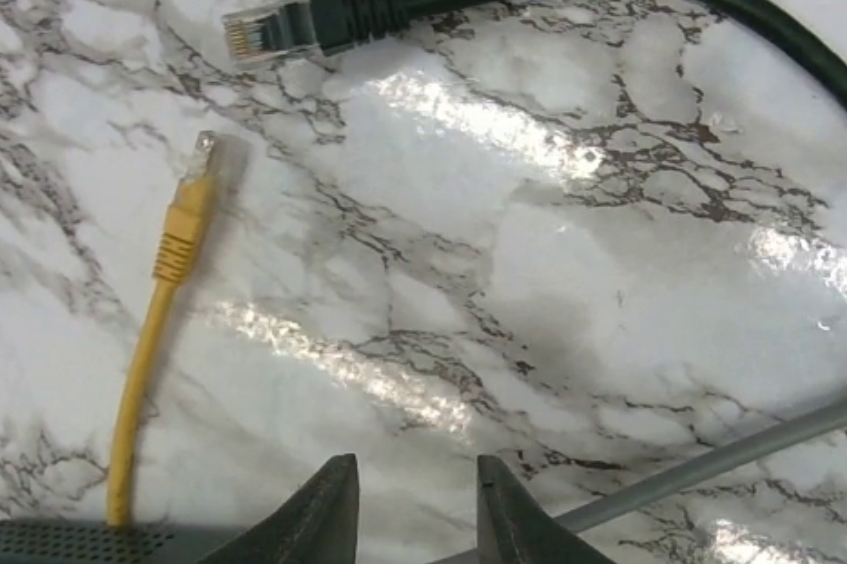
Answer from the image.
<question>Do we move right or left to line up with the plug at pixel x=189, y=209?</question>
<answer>left</answer>
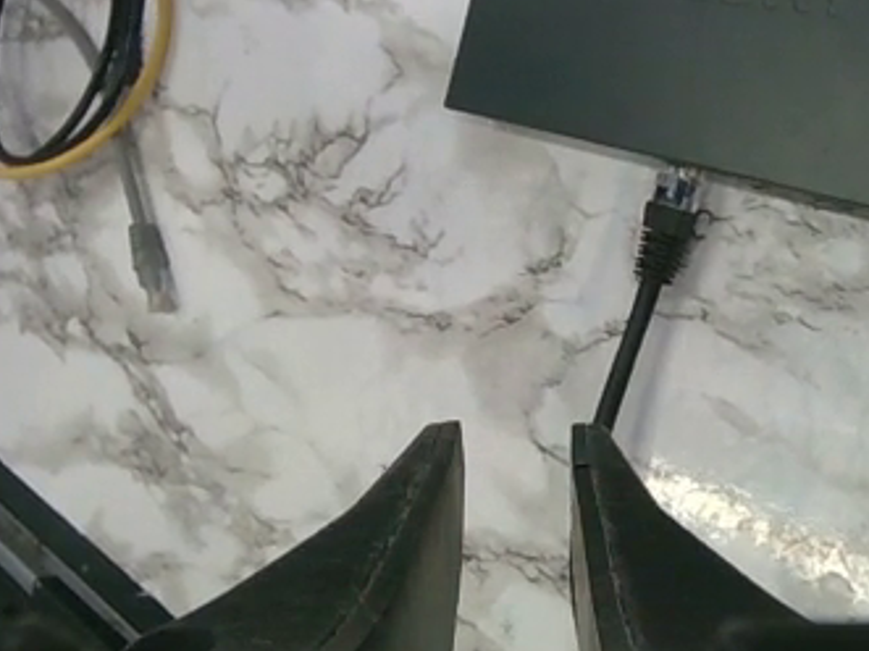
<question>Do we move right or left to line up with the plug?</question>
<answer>right</answer>
